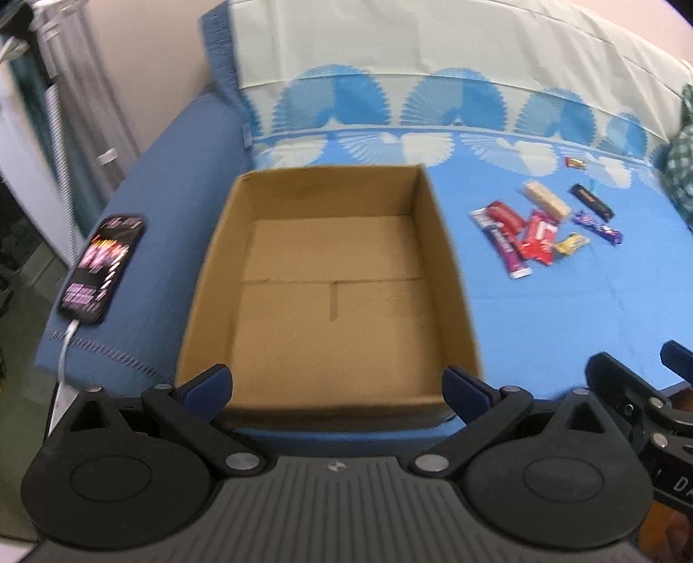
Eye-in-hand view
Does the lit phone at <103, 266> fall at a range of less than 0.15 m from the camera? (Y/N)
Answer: N
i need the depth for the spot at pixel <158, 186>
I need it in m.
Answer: 0.417
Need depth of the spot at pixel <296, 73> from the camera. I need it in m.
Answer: 0.585
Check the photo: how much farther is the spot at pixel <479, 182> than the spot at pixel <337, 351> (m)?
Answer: 0.211
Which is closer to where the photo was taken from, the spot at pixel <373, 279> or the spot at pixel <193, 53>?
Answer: spot at pixel <373, 279>
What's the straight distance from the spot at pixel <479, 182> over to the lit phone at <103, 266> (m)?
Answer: 0.672
